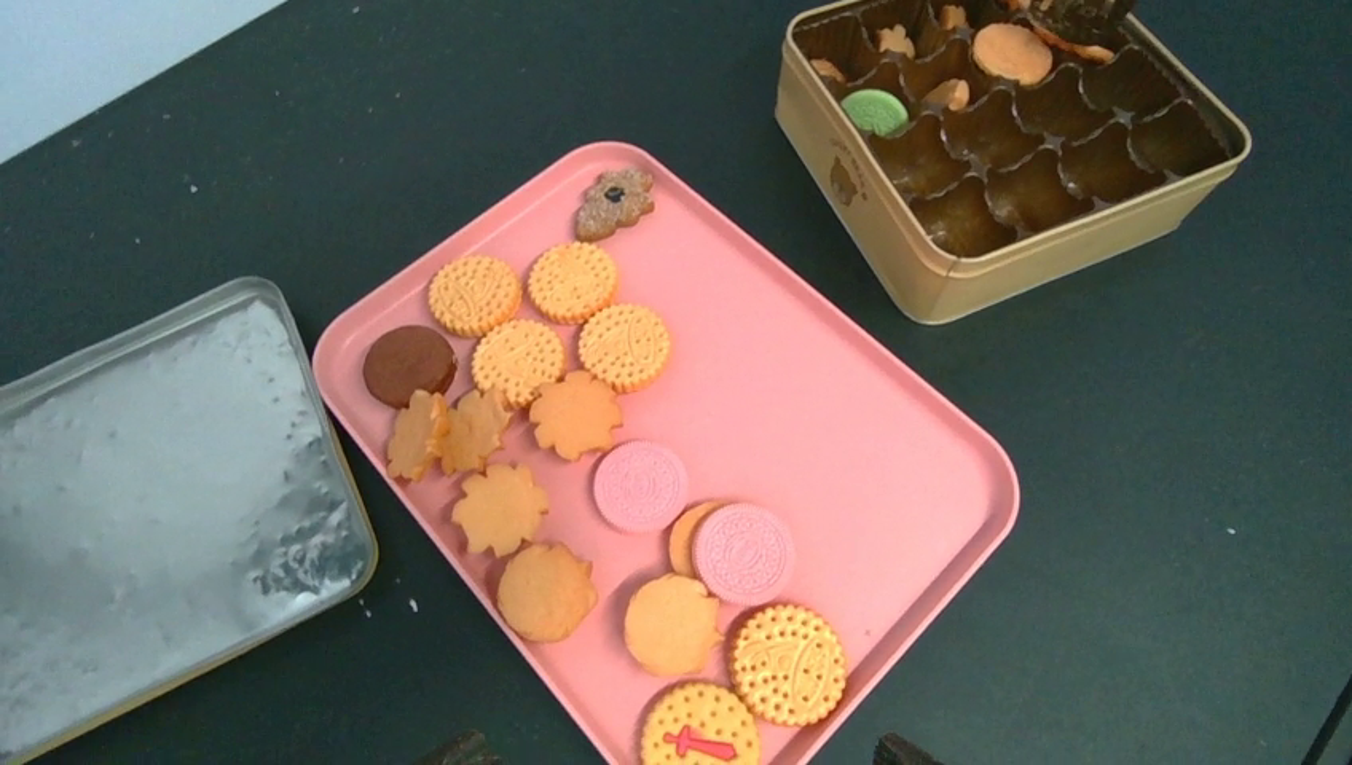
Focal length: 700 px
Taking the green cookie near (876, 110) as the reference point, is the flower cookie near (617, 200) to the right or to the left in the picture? left
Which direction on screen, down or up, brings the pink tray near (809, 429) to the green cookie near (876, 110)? up
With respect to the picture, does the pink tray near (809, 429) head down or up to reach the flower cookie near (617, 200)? up
